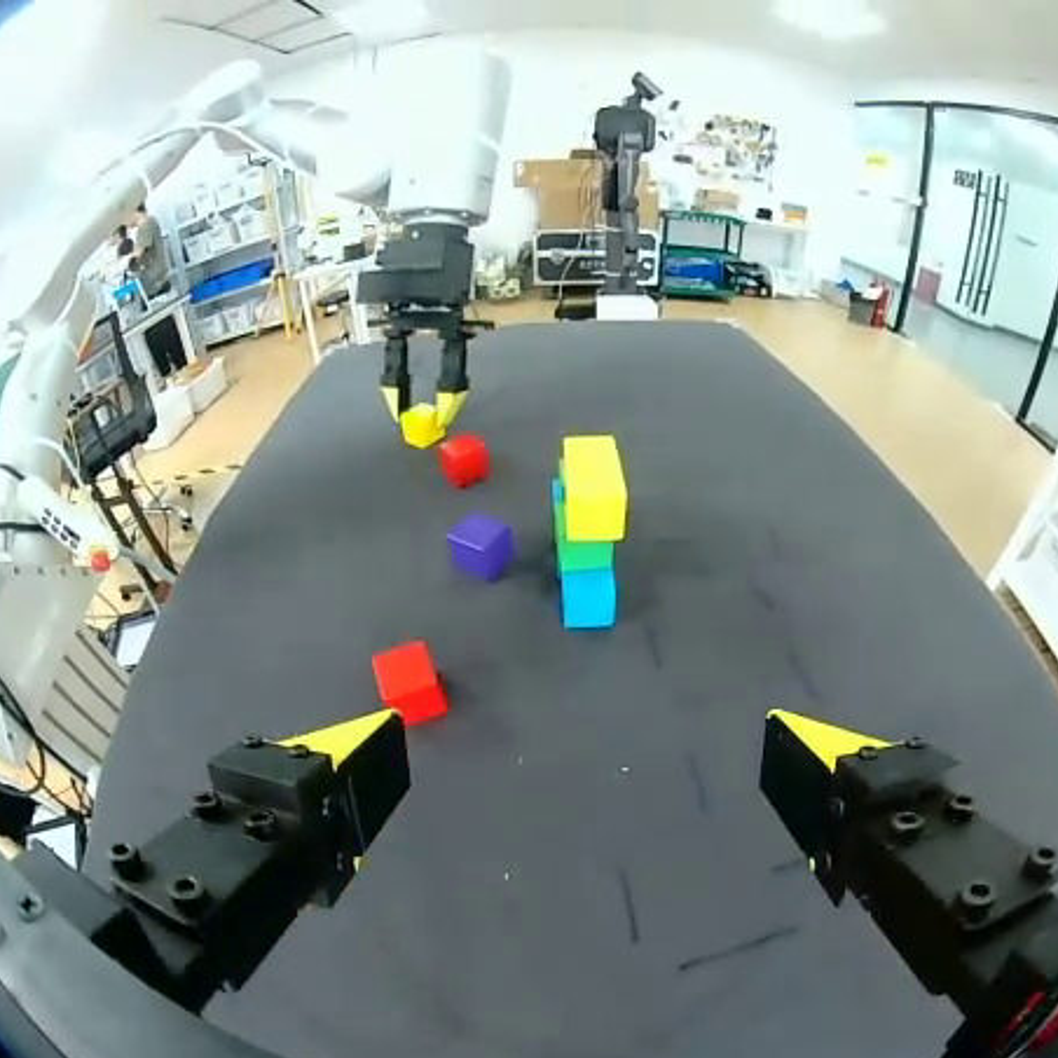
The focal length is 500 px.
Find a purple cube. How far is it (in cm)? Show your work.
Location: (481, 539)
Opposite edges: (453, 532), (512, 561)
Apparent size = sqrt((512 - 453)^2 + (561 - 532)^2) = 66 px
True size ≈ 4.4 cm
Distance = focal length * true size / apparent size = 500 * 4.4 / 66 = 33.3 cm
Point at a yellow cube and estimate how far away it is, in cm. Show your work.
Location: (591, 457)
Opposite edges: (565, 489), (626, 489)
Apparent size = 626 - 565 = 61 px
True size ≈ 3.1 cm
Distance = focal length * true size / apparent size = 500 * 3.1 / 61 = 25.4 cm
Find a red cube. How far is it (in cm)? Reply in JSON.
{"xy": [408, 679], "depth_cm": 23.0}
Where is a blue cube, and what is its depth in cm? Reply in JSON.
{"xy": [591, 595], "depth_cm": 28.8}
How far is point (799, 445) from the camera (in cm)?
46.9
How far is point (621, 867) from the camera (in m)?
0.192
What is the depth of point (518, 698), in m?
0.260
